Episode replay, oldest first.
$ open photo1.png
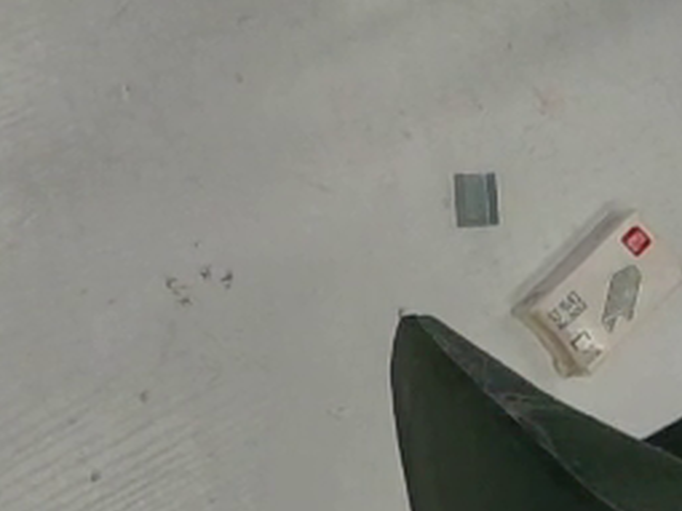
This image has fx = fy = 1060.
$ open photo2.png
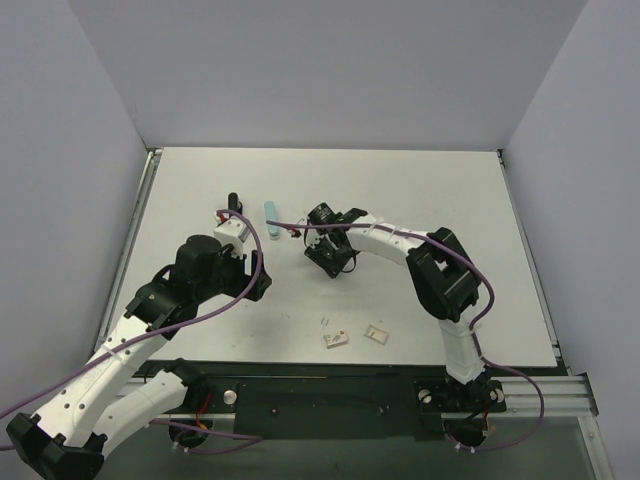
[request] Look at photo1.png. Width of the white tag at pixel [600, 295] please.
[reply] 3.3 cm.
